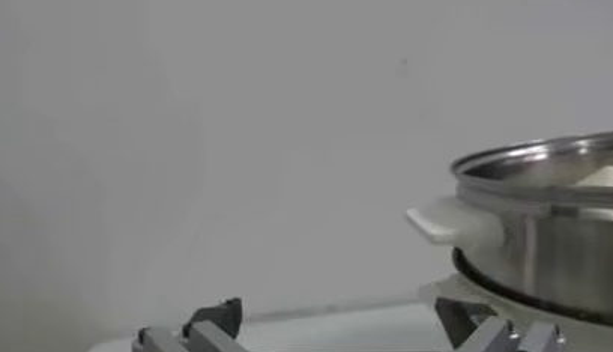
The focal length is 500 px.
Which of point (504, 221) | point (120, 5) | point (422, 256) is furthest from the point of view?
point (422, 256)

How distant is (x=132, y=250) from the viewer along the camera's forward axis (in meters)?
0.675

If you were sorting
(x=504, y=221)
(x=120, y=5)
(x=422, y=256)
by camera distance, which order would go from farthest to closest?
(x=422, y=256), (x=120, y=5), (x=504, y=221)

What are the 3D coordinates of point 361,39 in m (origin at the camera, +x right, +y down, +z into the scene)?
(0.069, -0.170, 0.625)

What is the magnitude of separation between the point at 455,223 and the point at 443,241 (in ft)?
0.047

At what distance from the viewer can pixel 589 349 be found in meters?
0.261

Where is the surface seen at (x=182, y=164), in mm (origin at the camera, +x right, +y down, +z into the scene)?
(-163, -14, 655)

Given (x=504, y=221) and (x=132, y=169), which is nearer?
(x=504, y=221)

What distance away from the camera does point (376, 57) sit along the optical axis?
0.629 m

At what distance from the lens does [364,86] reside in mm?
635

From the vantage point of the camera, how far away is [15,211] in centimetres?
66.7

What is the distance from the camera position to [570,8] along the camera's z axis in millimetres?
615

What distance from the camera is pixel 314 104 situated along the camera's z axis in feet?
2.099

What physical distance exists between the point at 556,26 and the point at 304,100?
33.2cm

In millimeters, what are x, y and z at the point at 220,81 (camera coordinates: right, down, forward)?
(-110, -119, 636)

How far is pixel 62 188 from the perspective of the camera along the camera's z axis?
0.662 metres

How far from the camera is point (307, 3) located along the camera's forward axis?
0.619 m

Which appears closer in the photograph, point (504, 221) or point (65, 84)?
point (504, 221)

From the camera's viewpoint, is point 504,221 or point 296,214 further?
point 296,214

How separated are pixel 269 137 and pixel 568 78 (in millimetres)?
393

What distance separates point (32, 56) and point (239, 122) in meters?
0.275

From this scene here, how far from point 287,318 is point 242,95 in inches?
12.14

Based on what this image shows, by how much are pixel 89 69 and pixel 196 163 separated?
0.582 feet
